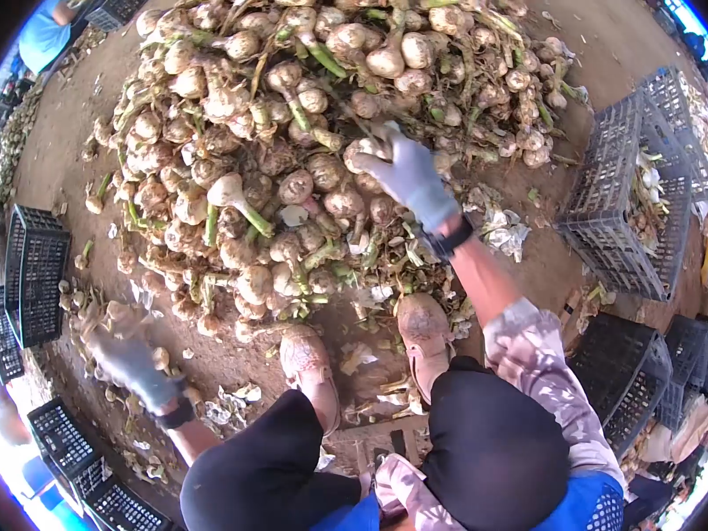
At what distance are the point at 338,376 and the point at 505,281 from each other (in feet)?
1.250

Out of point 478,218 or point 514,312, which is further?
point 478,218

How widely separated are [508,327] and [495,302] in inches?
1.34

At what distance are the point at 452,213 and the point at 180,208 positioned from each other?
14.68 inches

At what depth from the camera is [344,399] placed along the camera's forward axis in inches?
20.74

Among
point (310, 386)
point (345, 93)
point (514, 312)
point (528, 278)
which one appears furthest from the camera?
point (528, 278)

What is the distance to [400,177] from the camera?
0.299m

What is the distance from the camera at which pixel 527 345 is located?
24.8 cm

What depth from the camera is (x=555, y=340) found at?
25.6 centimetres

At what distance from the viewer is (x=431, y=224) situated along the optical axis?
0.991ft

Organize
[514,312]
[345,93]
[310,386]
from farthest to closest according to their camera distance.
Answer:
[310,386] > [345,93] > [514,312]

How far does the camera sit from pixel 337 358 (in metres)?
0.522

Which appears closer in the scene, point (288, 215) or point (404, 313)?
point (288, 215)

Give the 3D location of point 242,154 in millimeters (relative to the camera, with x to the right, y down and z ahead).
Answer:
(-164, -161, 349)

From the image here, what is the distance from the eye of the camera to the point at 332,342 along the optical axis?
0.523m

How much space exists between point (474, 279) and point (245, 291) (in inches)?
13.32

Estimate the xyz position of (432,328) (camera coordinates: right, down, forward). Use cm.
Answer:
(14.4, 11.7, 48.0)

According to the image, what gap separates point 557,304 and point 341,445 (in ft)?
2.055

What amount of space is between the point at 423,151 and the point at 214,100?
0.838 ft

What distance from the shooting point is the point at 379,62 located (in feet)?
0.931

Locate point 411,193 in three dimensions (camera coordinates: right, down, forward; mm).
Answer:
(65, -82, 297)

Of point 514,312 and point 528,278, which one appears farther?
point 528,278

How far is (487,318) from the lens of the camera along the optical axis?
304 mm
